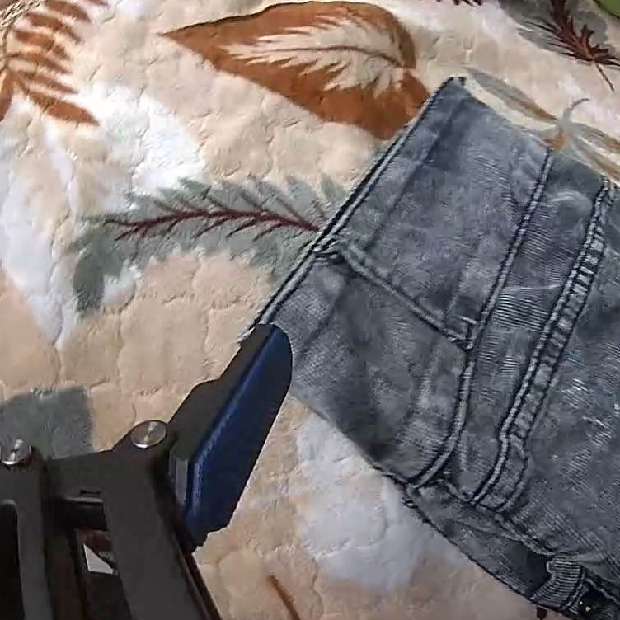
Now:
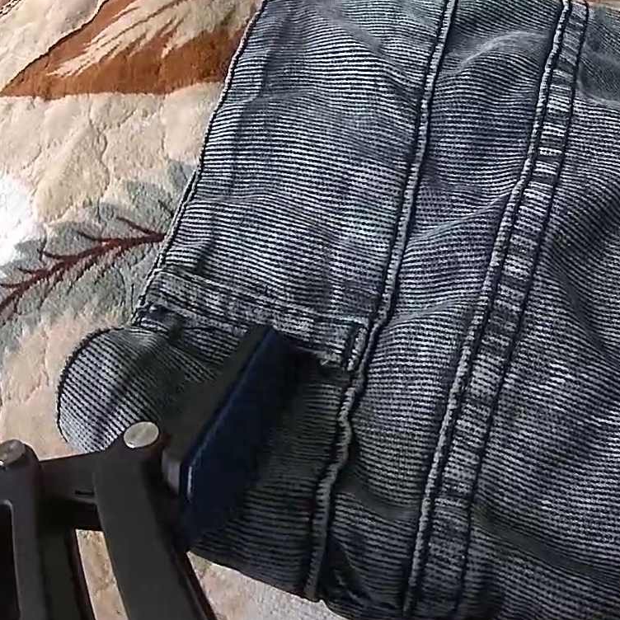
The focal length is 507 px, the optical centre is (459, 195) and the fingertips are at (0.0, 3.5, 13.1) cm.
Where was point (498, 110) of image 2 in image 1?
[564, 237]
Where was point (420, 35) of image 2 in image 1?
[531, 173]
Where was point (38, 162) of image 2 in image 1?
[207, 120]
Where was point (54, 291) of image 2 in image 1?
[214, 231]
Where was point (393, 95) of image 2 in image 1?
[511, 204]
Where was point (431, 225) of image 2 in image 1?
[517, 285]
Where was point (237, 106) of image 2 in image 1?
[408, 163]
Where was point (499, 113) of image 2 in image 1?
[564, 238]
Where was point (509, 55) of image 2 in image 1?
[576, 207]
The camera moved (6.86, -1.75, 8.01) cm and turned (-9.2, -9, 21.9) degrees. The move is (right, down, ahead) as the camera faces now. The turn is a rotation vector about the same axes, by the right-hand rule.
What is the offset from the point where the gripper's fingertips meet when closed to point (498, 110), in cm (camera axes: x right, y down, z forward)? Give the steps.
In image 1: (564, 237)
Lens distortion: small
With the camera's turn undone = (564, 237) rotated by (9.2, 9, -21.9) degrees = (643, 97)
Shift in x = 643 - 498 = 145 px
Pixels from centre = 643 - 459 = 184 px
Depth = (focal length * move right - pixels from centre * move ahead) / shift = (507 * 6.86 - 184 * 8.01) / 145 = (3478.02 - 1473.84) / 145 = 2004.18 / 145 = 13.8 cm
Right of the camera = (x - centre x) * depth / focal length = (498 - 459) * 13.8 / 507 = 1.1 cm
Down from the camera = (y - centre y) * depth / focal length = (110 - 195) * 13.8 / 507 = -2.3 cm
From the fingertips = (right, down, depth) - fingertips = (1.1, -2.3, 13.8) - (0.0, 3.5, 13.1) = (1.1, -5.8, 0.7) cm
Between the fingers? no
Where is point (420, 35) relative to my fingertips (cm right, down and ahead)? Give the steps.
In image 1: (531, 173)
Lens distortion: small
With the camera's turn undone = (531, 173) rotated by (9.2, 9, -21.9) degrees = (585, 47)
Shift in x = 585 - 420 = 165 px
Pixels from centre = 585 - 459 = 126 px
Depth = (focal length * move right - pixels from centre * move ahead) / shift = (507 * 6.86 - 126 * 8.01) / 165 = (3478.02 - 1009.26) / 165 = 2468.76 / 165 = 15.0 cm
Right of the camera: about -1.2 cm
Down from the camera: about -4.9 cm
From the fingertips = (right, down, depth) - fingertips = (-1.2, -4.9, 15.0) - (0.0, 3.5, 13.1) = (-1.2, -8.4, 1.9) cm
Between the fingers? no
